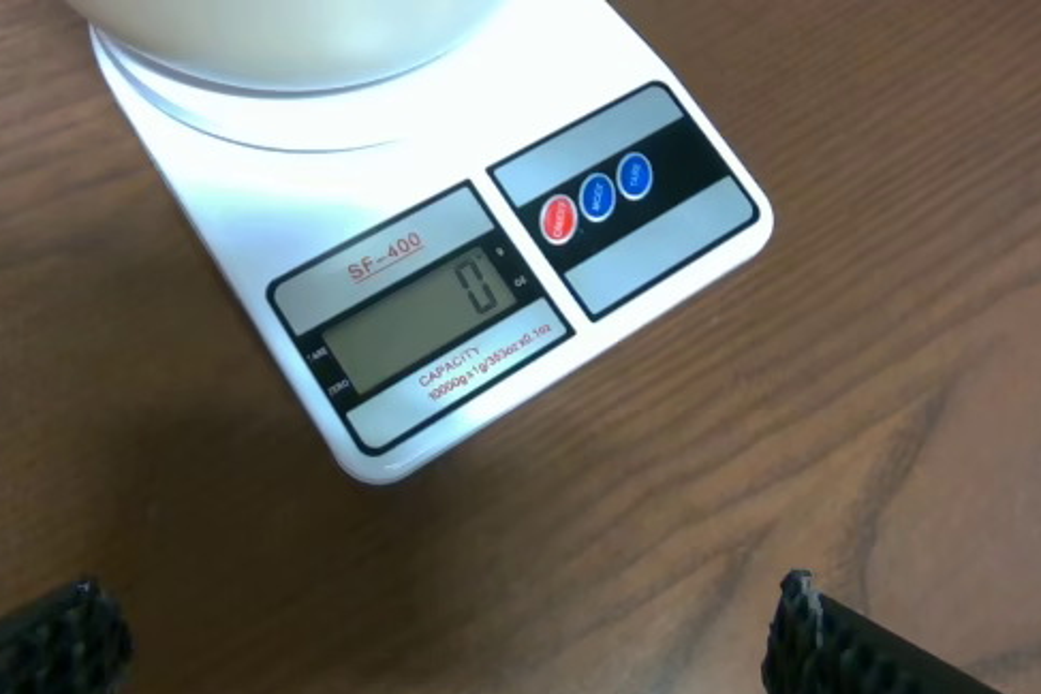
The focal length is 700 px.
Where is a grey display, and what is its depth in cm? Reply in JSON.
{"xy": [443, 306], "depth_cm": 19.1}
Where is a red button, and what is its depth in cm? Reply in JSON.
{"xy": [558, 212], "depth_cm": 20.2}
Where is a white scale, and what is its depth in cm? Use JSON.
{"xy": [443, 257], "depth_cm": 19.5}
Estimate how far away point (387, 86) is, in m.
0.201
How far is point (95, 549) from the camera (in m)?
0.182
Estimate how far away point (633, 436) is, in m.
0.200
